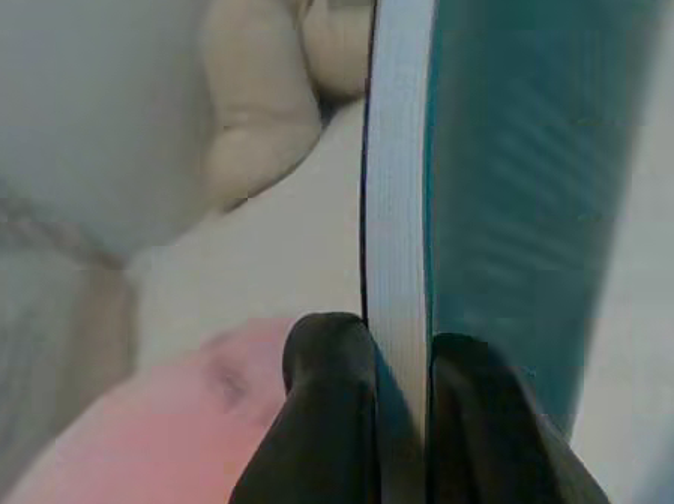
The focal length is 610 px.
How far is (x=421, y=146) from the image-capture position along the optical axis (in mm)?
84

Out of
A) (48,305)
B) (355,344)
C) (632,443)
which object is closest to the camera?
(355,344)

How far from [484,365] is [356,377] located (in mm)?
18

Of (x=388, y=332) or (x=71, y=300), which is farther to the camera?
(x=71, y=300)

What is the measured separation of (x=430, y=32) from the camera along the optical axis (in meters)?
0.083

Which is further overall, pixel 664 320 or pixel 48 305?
pixel 48 305

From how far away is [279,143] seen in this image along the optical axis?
1021 mm

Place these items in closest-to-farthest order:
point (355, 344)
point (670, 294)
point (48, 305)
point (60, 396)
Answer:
point (355, 344)
point (670, 294)
point (60, 396)
point (48, 305)

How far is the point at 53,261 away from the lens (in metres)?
0.950

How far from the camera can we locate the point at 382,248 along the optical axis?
0.085 m

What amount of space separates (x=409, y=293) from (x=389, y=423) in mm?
19

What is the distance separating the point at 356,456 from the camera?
64 mm

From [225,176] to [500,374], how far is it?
0.984m

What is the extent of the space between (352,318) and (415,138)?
0.027m

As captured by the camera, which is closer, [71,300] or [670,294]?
[670,294]

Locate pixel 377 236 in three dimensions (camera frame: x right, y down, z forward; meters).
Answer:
(0.006, -0.002, 0.085)

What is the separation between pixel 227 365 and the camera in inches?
13.26

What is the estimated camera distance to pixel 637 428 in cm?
29.2

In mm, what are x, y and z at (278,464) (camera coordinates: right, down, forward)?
(-6, 23, 65)

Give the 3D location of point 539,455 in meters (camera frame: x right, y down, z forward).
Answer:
(0.022, 0.023, 0.066)

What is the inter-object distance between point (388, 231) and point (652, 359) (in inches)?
11.44

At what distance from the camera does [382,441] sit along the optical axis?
0.085 metres
